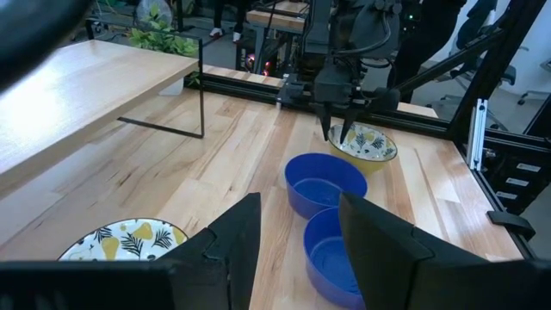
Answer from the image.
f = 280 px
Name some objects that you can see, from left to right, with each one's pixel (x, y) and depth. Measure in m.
patterned plate: [132, 238], 0.290 m
green potted plant: [164, 41], 0.522 m
blue plastic bowl: [315, 182], 0.460 m
blue plastic bowl: [329, 269], 0.333 m
yellow patterned bowl: [367, 148], 0.526 m

